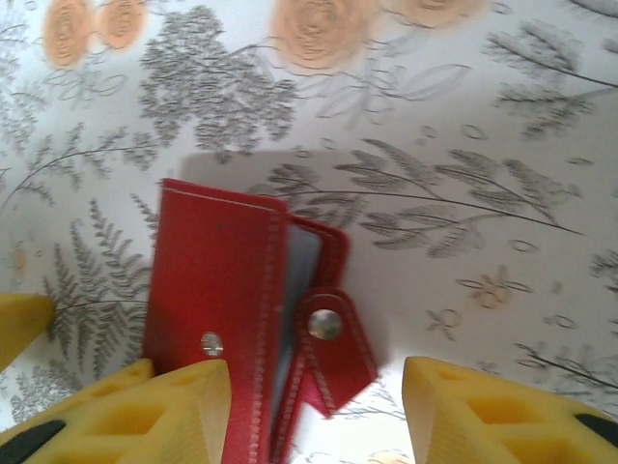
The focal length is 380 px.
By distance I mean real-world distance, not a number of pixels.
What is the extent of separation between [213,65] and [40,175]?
127 mm

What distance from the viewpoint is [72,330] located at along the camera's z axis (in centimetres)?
19.6

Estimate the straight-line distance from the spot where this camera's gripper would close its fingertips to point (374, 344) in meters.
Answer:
0.040

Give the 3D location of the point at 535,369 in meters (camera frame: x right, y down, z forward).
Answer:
(0.065, 0.040, 0.108)

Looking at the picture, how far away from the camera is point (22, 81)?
212 millimetres

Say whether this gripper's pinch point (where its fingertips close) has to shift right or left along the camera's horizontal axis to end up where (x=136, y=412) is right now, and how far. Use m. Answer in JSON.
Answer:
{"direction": "left", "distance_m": 0.034}

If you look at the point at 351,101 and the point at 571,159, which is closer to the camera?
the point at 571,159

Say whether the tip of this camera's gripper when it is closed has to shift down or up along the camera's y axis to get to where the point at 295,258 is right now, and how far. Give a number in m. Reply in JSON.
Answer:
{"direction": "up", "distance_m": 0.027}

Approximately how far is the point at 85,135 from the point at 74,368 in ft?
0.396

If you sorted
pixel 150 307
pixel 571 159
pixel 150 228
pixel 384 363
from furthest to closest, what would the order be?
pixel 150 228, pixel 150 307, pixel 384 363, pixel 571 159

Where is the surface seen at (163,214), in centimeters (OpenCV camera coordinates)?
(-5.5, -0.6, 13.9)

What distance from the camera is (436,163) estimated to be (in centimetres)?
11.9

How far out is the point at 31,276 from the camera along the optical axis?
0.210 m

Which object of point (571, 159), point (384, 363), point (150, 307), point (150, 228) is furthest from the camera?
point (150, 228)

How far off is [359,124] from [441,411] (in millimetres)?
93

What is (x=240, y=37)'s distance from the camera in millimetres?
150

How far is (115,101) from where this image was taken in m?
0.181

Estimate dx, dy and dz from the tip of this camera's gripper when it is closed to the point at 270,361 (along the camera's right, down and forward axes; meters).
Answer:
(-0.014, 0.004, 0.023)

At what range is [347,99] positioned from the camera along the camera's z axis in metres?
0.131

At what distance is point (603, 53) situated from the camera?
10.1 centimetres

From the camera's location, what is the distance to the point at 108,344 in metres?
0.184

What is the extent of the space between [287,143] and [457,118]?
6.0 cm

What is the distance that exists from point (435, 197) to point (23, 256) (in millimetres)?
226

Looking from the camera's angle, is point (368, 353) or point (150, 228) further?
point (150, 228)

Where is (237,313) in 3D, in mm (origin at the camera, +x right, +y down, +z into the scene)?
(-24, 26, 121)

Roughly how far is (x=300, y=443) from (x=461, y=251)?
0.300ft

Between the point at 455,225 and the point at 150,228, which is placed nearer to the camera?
the point at 455,225
